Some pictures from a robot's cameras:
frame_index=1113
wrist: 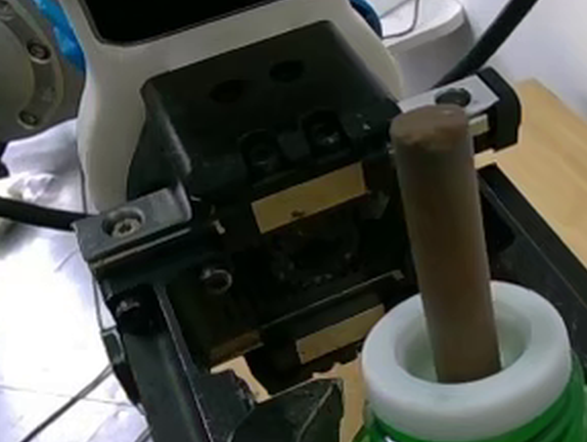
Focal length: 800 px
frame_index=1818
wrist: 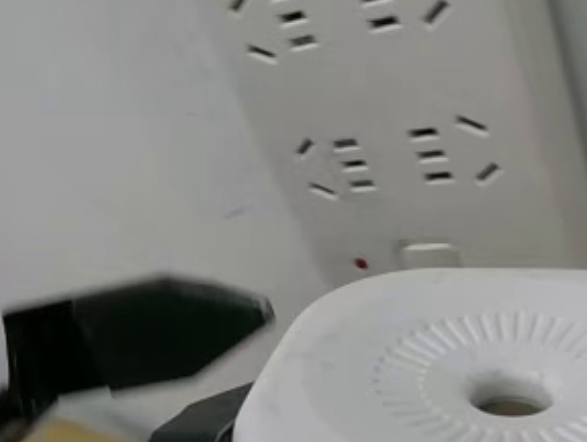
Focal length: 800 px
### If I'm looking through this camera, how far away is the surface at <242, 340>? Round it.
20 centimetres

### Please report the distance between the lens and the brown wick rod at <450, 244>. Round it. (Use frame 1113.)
7 centimetres

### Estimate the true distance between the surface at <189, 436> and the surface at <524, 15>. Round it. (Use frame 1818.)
13 centimetres

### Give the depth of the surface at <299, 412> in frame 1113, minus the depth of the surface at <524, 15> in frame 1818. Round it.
-10 centimetres

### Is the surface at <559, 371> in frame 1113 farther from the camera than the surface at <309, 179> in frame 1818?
no

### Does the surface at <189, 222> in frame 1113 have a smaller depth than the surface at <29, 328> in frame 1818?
yes

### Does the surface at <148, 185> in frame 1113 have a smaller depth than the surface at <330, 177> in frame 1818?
yes

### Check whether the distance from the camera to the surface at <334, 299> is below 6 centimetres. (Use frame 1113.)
no

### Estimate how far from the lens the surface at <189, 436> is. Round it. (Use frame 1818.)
8 centimetres

